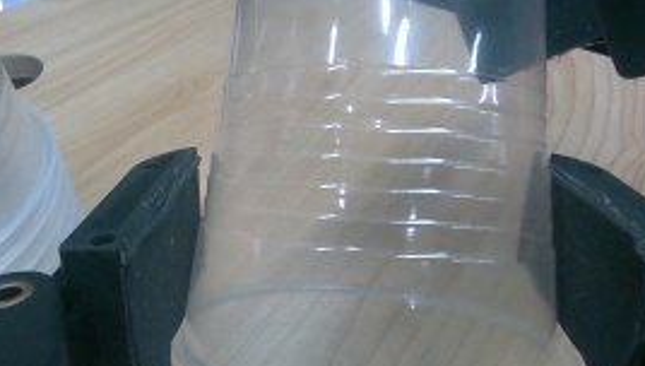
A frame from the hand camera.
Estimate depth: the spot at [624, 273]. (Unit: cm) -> 6.9 cm
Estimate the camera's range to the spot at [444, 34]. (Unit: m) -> 0.082 m
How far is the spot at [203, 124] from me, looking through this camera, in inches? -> 11.0 in
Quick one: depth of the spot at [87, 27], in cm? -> 36.1 cm
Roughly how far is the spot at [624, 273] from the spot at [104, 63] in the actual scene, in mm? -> 322 mm
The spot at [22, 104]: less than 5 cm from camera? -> no
